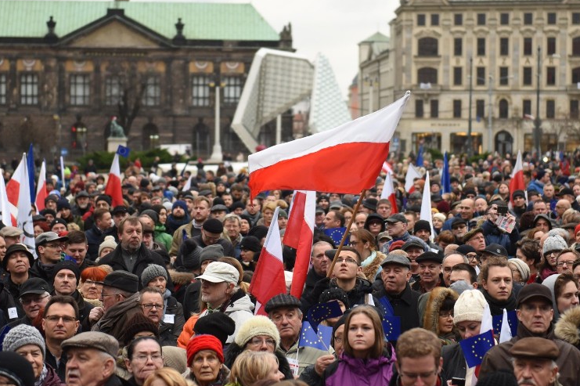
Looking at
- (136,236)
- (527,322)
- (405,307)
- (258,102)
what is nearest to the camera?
(527,322)

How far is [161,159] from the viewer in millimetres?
55349

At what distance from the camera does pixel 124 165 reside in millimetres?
47038

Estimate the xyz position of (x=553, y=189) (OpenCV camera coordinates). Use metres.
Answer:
(4.28, -0.05, 20.35)

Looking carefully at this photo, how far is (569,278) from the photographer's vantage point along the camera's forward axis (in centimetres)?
858

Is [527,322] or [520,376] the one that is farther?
[527,322]

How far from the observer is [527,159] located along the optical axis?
154 ft

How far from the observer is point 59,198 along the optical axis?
19.1m

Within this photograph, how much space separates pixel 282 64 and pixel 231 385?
37662 mm

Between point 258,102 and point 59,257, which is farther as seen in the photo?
point 258,102

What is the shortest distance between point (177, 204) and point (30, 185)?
4.11 metres

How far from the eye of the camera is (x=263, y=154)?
9807mm

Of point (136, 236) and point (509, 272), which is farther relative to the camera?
point (136, 236)

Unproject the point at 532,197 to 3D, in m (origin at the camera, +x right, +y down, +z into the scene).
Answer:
(3.58, 0.07, 18.48)

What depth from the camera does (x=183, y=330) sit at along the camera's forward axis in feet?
28.7

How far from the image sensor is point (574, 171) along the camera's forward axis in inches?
1473

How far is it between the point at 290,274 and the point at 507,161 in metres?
28.6

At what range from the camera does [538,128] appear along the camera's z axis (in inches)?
2082

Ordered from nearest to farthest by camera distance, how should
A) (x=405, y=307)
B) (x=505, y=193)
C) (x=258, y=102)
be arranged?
(x=405, y=307)
(x=505, y=193)
(x=258, y=102)

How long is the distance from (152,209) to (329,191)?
6.98 metres

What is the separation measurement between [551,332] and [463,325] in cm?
56

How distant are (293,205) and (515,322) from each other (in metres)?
3.08

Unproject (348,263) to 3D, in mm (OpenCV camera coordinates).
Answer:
(431, 518, 9215)
